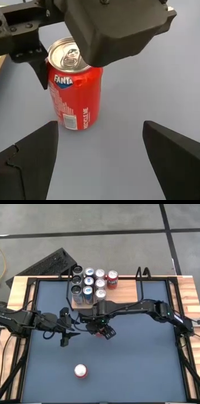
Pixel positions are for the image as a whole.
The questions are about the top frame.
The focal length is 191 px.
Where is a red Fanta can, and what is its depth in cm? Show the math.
Location: (77, 100)
Opposite edges: (48, 85), (100, 81)
Span in pixels = √((100 - 48)² + (85 - 81)²) = 52 px
Physical span ≈ 5.5 cm
Depth = focal length · physical span / span in pixels = 191 · 5.5 / 52 = 20.2 cm
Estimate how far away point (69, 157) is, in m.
0.26
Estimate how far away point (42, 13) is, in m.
0.14
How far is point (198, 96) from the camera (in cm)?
30.7
